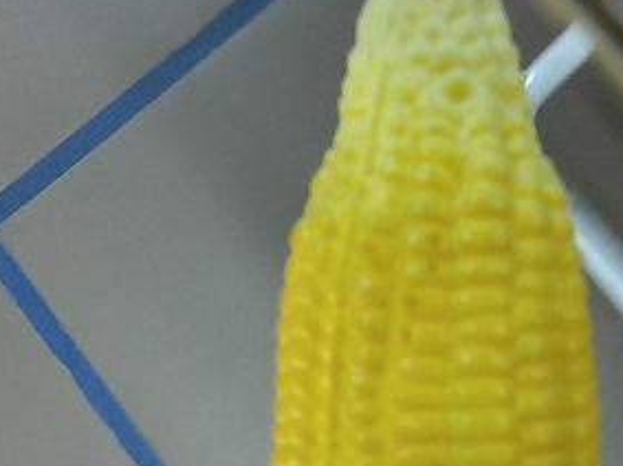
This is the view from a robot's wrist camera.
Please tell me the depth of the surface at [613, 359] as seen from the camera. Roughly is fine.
It's roughly 0.37 m from the lens.
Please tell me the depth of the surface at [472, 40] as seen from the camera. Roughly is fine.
It's roughly 0.13 m from the lens.
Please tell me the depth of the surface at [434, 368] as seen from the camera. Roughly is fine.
It's roughly 0.12 m from the lens.
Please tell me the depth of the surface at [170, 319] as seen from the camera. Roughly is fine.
It's roughly 0.39 m from the lens.
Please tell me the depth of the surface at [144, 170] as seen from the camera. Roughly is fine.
It's roughly 0.39 m from the lens.
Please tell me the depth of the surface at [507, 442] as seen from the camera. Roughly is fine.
It's roughly 0.12 m from the lens.
